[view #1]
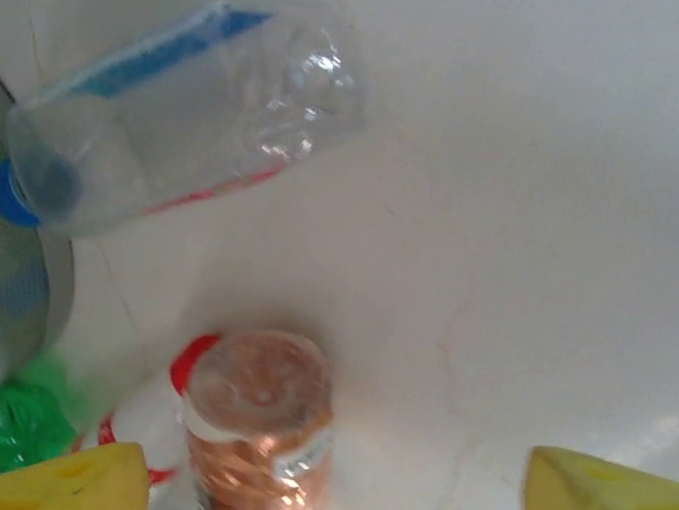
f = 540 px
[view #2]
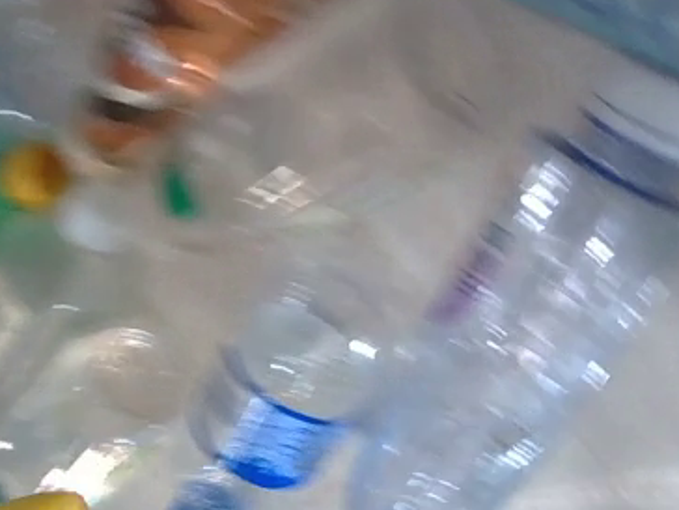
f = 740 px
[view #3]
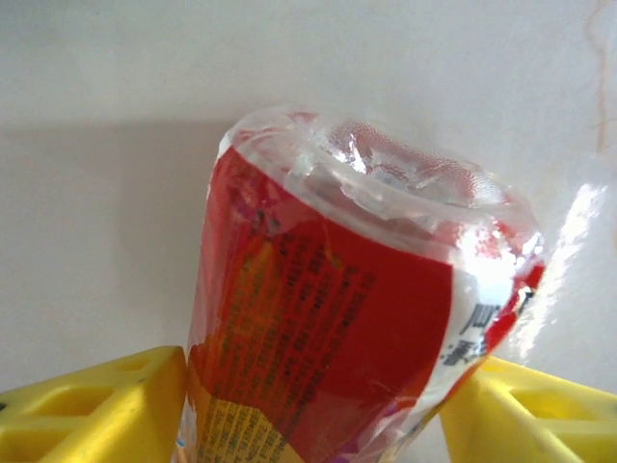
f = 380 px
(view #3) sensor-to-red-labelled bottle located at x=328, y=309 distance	57 mm
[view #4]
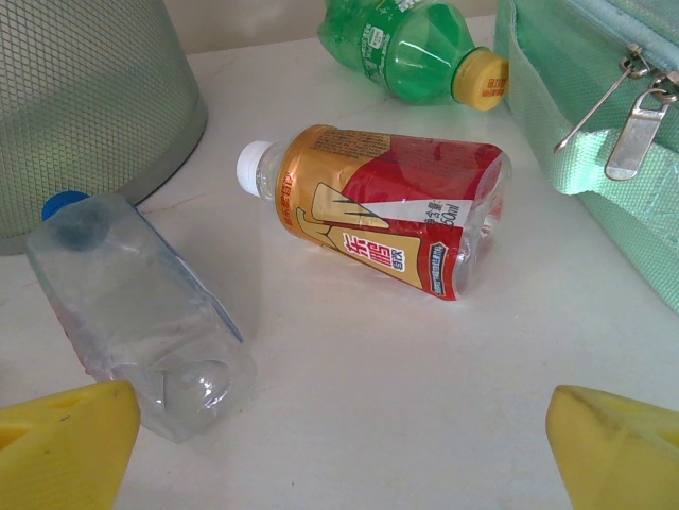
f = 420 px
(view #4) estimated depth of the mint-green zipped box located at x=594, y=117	160 mm
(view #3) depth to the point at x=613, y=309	117 mm
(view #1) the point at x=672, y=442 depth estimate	177 mm
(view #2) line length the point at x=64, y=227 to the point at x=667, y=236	253 mm
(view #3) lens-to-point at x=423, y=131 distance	99 mm
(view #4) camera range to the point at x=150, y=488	160 mm
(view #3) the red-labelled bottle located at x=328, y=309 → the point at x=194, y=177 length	69 mm
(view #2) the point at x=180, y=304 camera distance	356 mm
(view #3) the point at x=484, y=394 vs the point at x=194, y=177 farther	the point at x=194, y=177
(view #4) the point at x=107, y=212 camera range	186 mm
